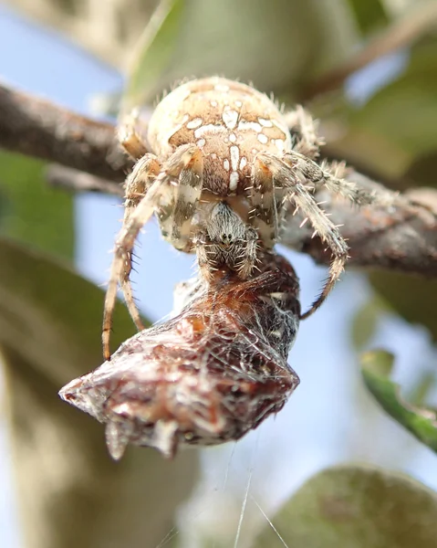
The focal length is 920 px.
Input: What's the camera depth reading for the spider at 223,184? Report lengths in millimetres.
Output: 61 millimeters
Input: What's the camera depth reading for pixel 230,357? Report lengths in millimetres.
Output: 48 millimeters
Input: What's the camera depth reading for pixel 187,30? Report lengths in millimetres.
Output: 80 millimeters
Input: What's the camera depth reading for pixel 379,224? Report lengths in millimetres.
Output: 67 millimeters
